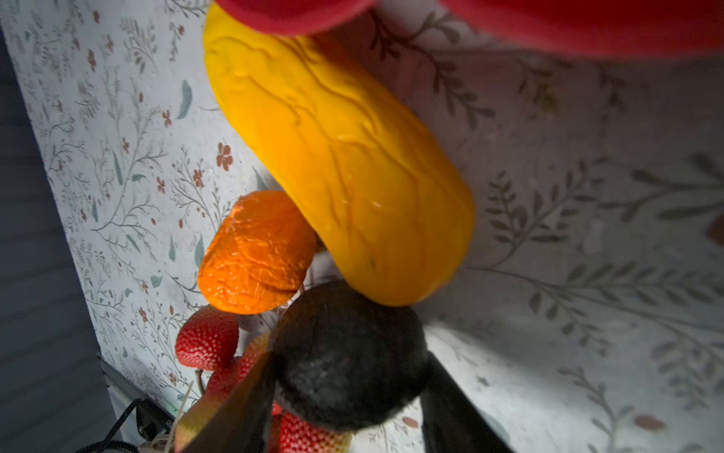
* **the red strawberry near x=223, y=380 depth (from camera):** 0.153 m
